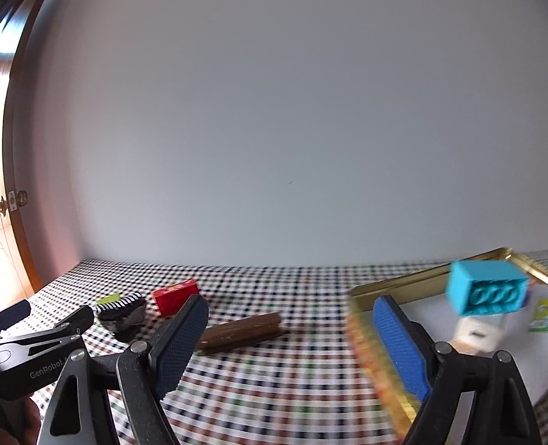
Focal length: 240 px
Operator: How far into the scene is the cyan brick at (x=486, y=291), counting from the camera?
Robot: I'd say 12.9 centimeters.
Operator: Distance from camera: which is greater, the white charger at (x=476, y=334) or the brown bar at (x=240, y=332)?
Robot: The brown bar, I'd say.
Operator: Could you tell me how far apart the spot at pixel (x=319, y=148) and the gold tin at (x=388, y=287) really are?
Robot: approx 21.5 centimeters
